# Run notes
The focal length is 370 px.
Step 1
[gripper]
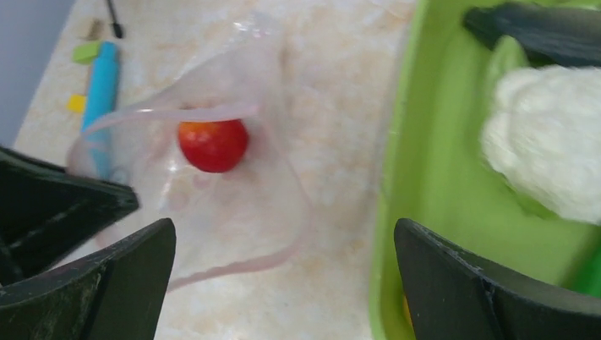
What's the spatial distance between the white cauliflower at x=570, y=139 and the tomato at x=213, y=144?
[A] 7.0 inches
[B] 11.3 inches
[B] 11.3 inches
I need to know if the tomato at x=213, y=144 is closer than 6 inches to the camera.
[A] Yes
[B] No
[B] No
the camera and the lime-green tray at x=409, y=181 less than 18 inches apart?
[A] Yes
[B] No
[A] Yes
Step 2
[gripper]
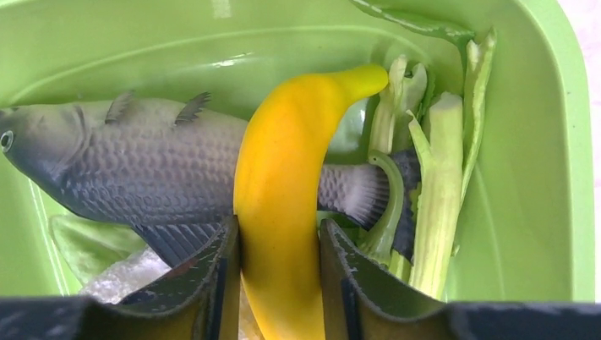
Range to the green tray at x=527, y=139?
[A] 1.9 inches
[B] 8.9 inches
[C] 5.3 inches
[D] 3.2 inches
[C] 5.3 inches
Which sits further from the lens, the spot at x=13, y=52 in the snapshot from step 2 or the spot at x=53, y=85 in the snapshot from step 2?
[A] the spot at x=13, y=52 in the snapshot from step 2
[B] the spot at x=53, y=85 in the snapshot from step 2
[B] the spot at x=53, y=85 in the snapshot from step 2
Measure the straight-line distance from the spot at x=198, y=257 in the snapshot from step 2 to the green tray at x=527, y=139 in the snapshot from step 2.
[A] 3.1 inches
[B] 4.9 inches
[B] 4.9 inches
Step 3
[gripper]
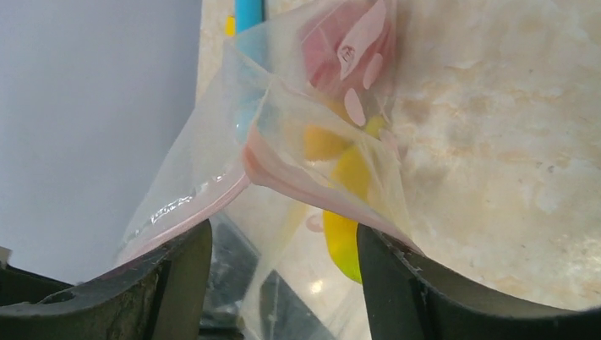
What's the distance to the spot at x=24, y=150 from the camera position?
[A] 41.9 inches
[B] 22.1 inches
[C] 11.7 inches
[B] 22.1 inches
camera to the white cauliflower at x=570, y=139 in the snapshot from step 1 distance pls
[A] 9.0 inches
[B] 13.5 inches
[A] 9.0 inches
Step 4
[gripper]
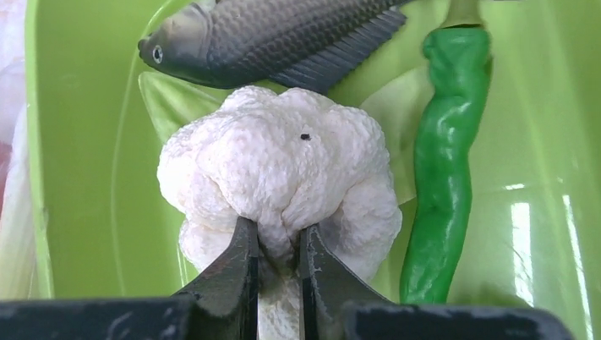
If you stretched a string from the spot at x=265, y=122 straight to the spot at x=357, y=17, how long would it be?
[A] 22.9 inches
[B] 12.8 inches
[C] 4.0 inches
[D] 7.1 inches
[C] 4.0 inches
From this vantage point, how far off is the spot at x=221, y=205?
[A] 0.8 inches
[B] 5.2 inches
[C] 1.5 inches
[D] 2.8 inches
[B] 5.2 inches
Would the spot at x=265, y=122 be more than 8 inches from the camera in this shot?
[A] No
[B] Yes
[A] No
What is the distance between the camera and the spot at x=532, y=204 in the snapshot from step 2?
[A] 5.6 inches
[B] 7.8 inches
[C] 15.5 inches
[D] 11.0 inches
[A] 5.6 inches
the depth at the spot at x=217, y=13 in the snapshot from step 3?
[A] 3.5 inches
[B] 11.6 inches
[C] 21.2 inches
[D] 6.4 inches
[C] 21.2 inches
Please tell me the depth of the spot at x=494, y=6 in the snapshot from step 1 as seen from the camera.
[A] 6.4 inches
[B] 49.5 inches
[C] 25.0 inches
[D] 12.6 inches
[D] 12.6 inches
